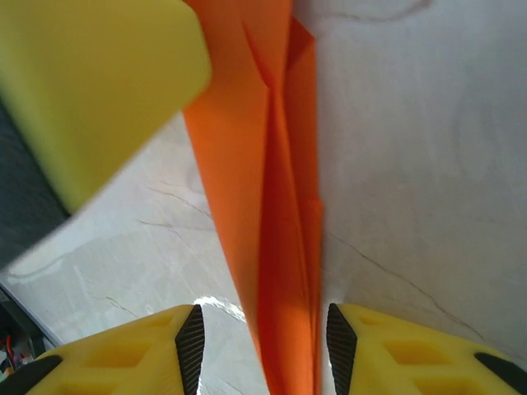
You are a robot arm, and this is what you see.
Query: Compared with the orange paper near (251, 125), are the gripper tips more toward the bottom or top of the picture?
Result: Bottom
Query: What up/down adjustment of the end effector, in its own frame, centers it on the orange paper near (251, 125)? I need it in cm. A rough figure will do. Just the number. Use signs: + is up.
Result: 5
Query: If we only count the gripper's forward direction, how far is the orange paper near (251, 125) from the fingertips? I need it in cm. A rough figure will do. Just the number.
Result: 3
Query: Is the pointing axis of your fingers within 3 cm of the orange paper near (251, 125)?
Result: No
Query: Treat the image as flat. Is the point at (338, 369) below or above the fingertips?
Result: Below
